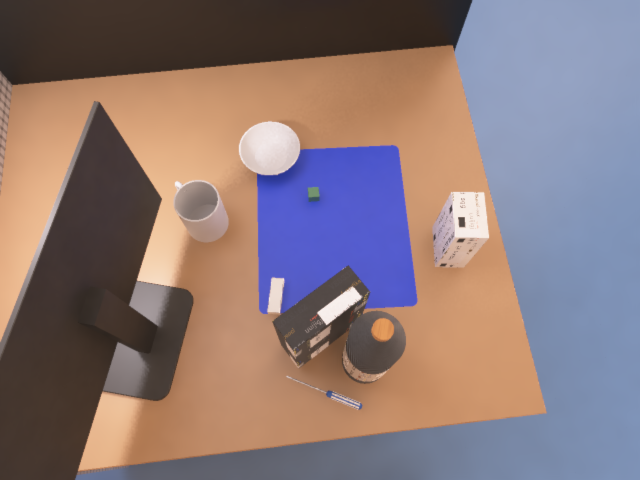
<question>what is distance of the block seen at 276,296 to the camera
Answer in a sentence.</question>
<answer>As far as I can tell, the block seen at 276,296 is 104.2 centimetres from the camera.</answer>
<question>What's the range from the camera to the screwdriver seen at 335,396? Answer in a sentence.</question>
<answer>Relative to the camera, the screwdriver seen at 335,396 sits at a depth of 98.0 centimetres.</answer>
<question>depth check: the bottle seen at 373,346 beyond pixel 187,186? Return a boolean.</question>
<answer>False</answer>
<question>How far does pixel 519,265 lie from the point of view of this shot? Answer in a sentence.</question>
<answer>The range from the camera to pixel 519,265 is 198.0 centimetres.</answer>
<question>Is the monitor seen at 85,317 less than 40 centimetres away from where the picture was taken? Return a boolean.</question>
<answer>False</answer>
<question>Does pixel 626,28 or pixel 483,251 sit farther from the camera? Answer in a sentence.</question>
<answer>Seen from the camera, of pixel 626,28 and pixel 483,251 the further one is pixel 626,28.</answer>
